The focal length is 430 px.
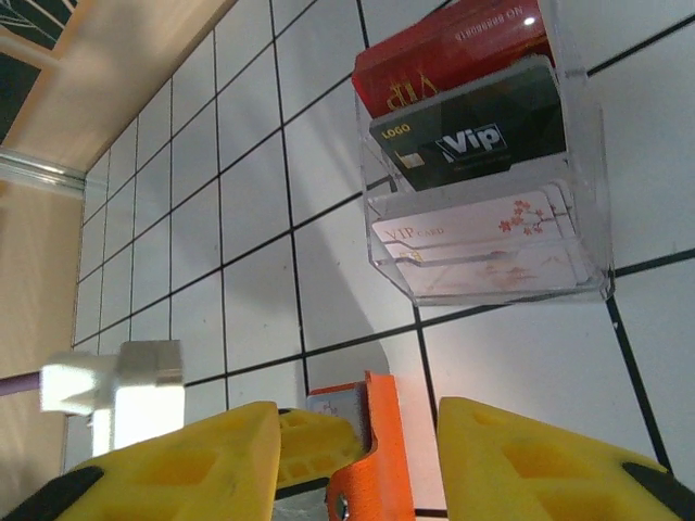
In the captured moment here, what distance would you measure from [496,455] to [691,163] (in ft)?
0.59

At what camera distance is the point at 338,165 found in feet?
1.06

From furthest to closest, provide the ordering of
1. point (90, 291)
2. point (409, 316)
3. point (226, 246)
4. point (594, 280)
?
point (90, 291)
point (226, 246)
point (409, 316)
point (594, 280)

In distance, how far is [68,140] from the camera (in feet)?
2.32

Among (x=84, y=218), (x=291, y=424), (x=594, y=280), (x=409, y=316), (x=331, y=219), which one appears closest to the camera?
(x=594, y=280)

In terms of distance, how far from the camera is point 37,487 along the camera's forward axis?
63.2cm

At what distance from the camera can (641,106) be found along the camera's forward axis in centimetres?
19.4

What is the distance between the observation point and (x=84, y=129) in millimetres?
686

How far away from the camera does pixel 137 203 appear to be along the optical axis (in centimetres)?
56.9

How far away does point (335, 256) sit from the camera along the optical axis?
0.31 m

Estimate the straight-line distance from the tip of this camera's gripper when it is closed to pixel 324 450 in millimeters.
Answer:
129

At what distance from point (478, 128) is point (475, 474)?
16.1 centimetres

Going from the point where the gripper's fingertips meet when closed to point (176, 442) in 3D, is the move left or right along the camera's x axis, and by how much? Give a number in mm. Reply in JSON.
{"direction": "left", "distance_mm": 31}

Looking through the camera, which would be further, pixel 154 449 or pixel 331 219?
pixel 331 219

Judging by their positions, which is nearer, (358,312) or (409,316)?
(409,316)

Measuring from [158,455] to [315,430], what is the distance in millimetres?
159

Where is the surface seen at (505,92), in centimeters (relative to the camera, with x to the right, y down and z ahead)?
(6.4, -7.0, 17.3)

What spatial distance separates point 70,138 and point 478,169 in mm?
735

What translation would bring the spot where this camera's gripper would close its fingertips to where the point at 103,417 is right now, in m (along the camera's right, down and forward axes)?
(-0.089, 0.020, 0.059)

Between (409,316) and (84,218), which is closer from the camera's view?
(409,316)

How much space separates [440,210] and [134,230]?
1.597 feet

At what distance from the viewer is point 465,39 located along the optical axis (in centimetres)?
17.8

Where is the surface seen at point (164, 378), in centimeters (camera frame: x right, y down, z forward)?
(-6.7, 4.2, 15.7)

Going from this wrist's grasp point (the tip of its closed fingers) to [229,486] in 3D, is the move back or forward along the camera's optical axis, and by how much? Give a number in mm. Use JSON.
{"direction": "back", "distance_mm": 32}

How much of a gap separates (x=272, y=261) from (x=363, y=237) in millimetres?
97

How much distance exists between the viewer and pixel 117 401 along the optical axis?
150 mm

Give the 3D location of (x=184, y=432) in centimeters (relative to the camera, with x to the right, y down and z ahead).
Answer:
(-2.9, 3.0, 7.5)
